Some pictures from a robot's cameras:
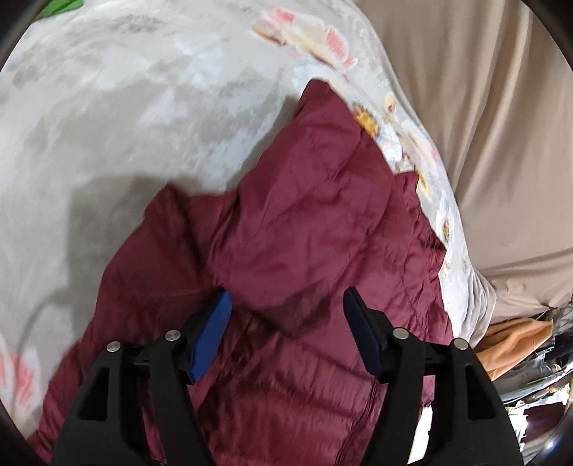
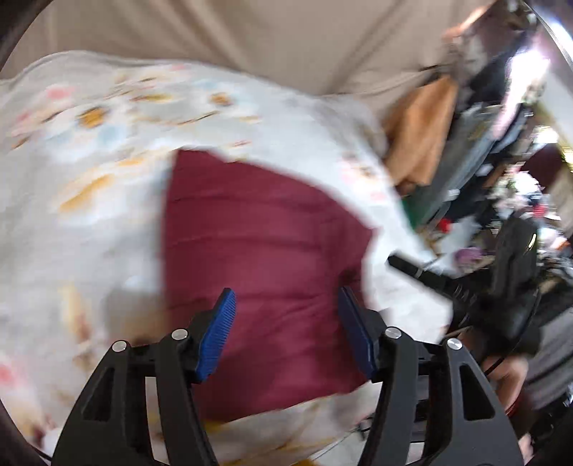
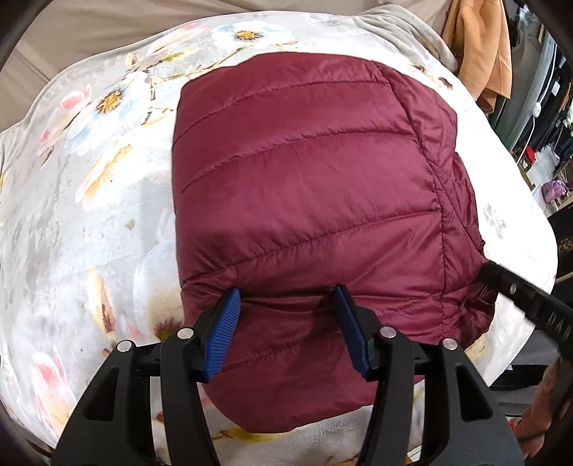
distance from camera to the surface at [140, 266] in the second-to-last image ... 23 centimetres
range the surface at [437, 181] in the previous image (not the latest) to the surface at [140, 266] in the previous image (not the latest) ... 113 centimetres
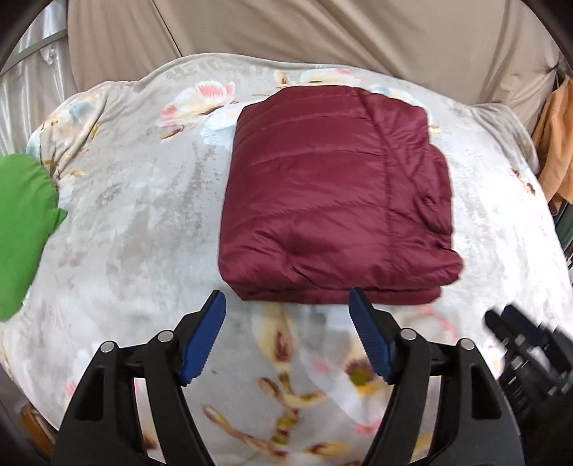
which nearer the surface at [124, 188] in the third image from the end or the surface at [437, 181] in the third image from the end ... the surface at [124, 188] in the third image from the end
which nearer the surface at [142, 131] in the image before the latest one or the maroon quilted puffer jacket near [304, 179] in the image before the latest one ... the maroon quilted puffer jacket near [304, 179] in the image before the latest one
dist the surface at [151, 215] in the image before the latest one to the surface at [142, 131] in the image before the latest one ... 15 centimetres
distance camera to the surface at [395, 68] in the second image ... 55 centimetres
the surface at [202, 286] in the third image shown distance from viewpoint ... 12 centimetres
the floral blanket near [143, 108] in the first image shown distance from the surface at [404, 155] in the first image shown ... 39 centimetres
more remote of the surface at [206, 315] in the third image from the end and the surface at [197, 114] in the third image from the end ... the surface at [197, 114] in the third image from the end
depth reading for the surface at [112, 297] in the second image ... 19 centimetres
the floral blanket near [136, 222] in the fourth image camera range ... 25 centimetres
